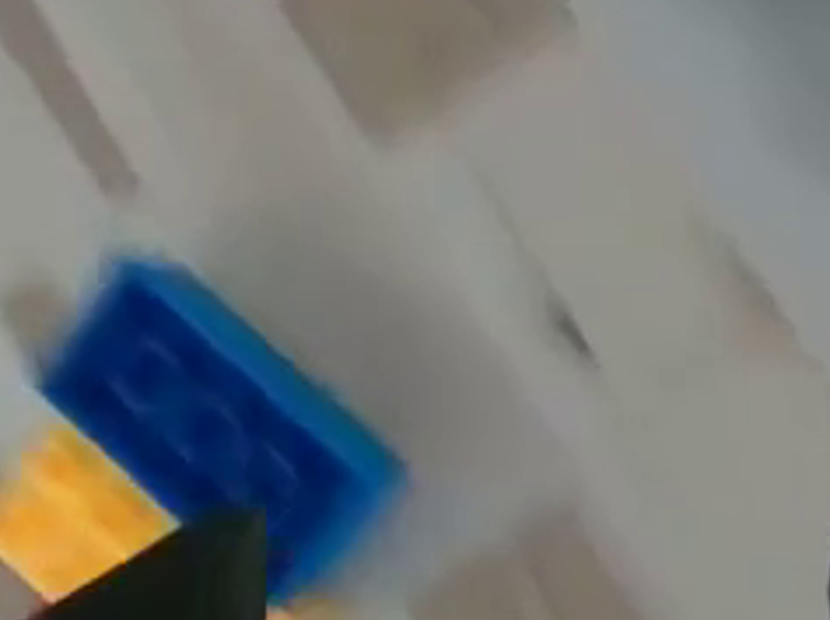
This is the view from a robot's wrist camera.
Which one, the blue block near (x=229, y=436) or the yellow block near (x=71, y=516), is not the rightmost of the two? the yellow block
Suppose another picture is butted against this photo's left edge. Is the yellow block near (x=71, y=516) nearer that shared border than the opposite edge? yes
